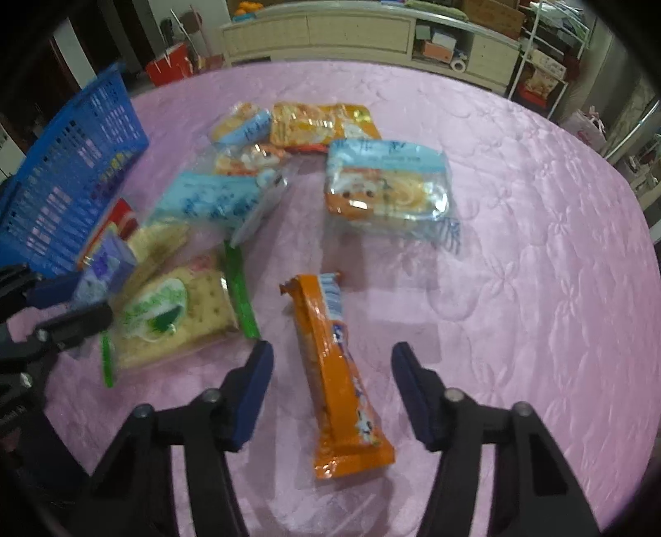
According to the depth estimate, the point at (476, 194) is 16 cm from the camera.
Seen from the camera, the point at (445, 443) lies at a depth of 6 cm.
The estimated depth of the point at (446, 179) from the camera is 13 cm.
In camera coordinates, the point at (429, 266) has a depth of 15 cm.
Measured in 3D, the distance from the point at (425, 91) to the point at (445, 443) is 33 cm.
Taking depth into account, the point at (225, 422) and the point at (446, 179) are 16 cm apart.
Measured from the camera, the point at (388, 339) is 13 cm away.
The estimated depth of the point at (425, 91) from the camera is 22 cm.
